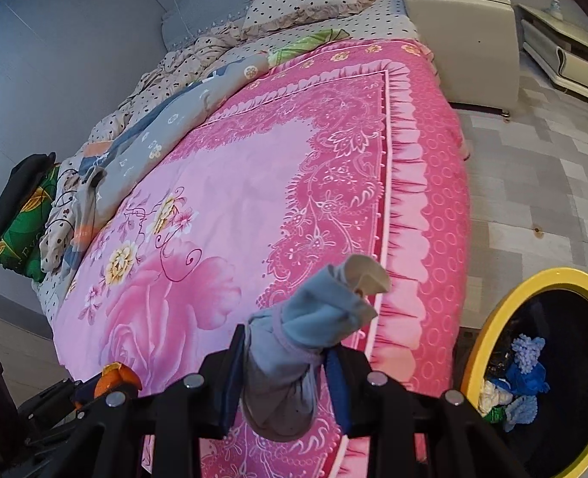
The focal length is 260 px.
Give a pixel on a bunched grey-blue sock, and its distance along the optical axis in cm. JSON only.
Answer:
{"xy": [295, 346], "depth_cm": 9.3}

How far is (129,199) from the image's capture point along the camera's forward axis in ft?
2.04

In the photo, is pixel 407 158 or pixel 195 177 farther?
pixel 195 177

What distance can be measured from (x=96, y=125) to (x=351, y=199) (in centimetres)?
195.9

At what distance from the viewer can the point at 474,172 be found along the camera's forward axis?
0.78 m

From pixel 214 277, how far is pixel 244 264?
47 mm

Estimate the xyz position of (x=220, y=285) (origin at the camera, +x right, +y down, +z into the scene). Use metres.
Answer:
(-0.088, 0.056, 0.306)

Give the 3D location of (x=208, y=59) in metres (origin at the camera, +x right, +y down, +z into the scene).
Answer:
(-0.499, -1.116, 1.282)

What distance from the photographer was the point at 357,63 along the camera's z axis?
0.46m

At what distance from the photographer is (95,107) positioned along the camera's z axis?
137.1 cm

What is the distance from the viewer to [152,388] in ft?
0.84

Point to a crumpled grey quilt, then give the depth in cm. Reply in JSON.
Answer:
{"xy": [163, 131], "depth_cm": 71.5}

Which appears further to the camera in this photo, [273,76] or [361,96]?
[273,76]

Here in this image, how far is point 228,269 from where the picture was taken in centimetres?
31.8

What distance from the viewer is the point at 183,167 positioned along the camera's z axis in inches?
21.63

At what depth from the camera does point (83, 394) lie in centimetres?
13.2

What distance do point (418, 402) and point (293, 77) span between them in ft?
2.15

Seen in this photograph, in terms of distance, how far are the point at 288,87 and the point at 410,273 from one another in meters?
0.51

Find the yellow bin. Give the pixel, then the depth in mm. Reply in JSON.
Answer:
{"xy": [497, 329], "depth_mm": 193}

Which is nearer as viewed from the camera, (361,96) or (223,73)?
(361,96)
